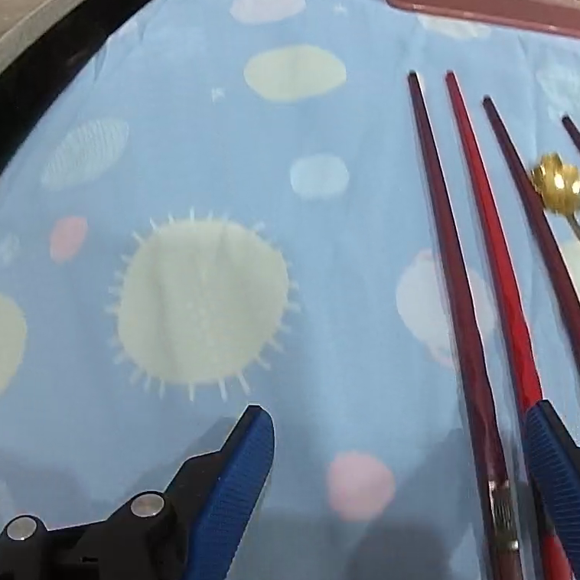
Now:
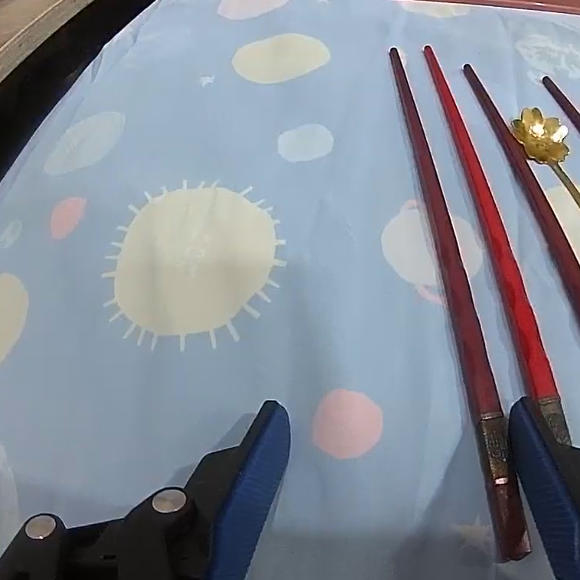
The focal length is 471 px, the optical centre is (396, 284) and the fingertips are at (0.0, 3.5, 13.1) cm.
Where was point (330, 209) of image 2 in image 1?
[345, 254]
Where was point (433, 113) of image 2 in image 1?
[452, 150]
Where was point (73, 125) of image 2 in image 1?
[74, 129]
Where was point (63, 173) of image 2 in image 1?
[63, 186]
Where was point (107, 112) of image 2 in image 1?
[111, 118]
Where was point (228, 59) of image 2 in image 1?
[240, 69]
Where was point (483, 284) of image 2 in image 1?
[493, 346]
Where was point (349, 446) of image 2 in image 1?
[360, 508]
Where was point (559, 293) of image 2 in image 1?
[568, 358]
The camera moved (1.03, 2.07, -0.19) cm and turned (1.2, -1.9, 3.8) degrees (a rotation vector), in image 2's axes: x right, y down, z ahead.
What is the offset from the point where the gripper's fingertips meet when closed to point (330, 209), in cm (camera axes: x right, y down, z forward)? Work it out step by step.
In image 1: (345, 254)
Lens distortion: small
Corrected for the turn = (345, 254) rotated by (-1.2, 1.9, -3.8) degrees = (359, 267)
Disparity in y = 267 - 209 = 58 px
Pixels from centre = 267 - 284 = -17 px
Depth = (focal length · move down - pixels from centre · move ahead) / disparity = (471 · 2.07 - (-17) · (-0.19)) / 58 = (974.97 - 3.23) / 58 = 971.74 / 58 = 16.8 cm
Right of the camera = (x - centre x) · depth / focal length = (330 - 396) · 16.8 / 471 = -2.4 cm
Down from the camera = (y - centre y) · depth / focal length = (209 - 284) · 16.8 / 471 = -2.7 cm
Offset = (right, down, depth) - fingertips = (-2.4, -2.7, 16.8) - (0.0, 3.5, 13.1) = (-2.4, -6.2, 3.7) cm
Is that point where the fingertips would close? no
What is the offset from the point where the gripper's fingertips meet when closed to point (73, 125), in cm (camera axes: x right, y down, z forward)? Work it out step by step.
In image 1: (74, 129)
Lens distortion: too large to triangulate
Estimated depth ≈ 19.3 cm
Right of the camera ≈ -16.8 cm
Down from the camera ≈ -8.3 cm
Offset = (right, down, depth) - fingertips = (-16.8, -8.3, 19.3) - (0.0, 3.5, 13.1) = (-16.8, -11.8, 6.2) cm
Is that point where the fingertips would close? no
